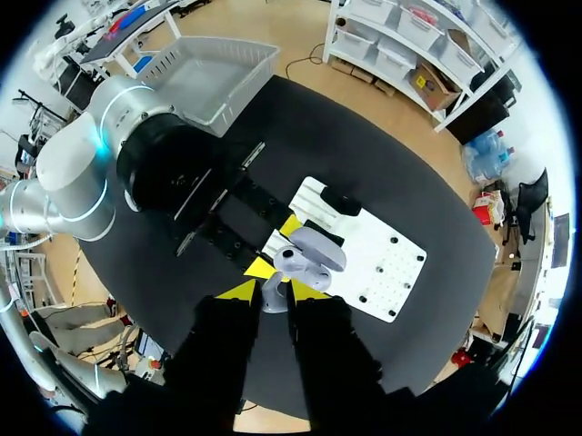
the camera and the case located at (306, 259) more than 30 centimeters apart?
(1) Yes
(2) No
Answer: (2)
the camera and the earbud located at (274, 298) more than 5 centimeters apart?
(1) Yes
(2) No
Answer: (1)
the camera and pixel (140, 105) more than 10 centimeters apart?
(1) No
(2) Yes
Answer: (2)
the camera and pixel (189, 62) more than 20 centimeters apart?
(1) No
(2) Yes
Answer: (2)
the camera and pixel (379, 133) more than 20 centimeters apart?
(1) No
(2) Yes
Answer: (2)
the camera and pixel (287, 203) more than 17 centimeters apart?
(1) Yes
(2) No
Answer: (1)
